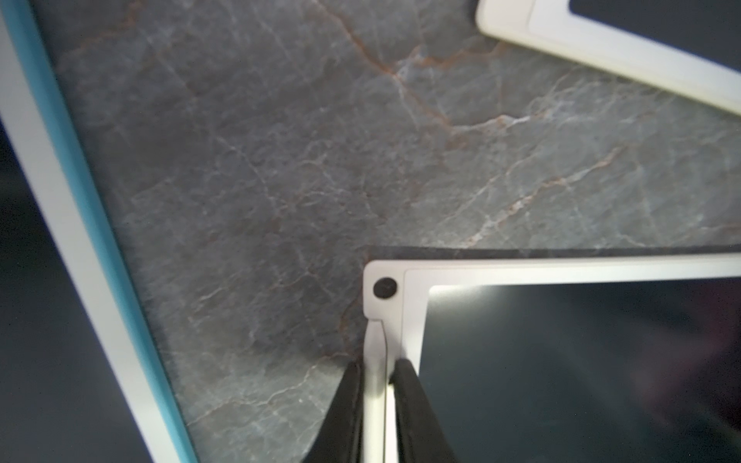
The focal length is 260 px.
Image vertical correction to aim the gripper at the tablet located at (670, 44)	up
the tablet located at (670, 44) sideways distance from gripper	8.2 cm to the right
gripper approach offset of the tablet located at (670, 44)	2.3 cm
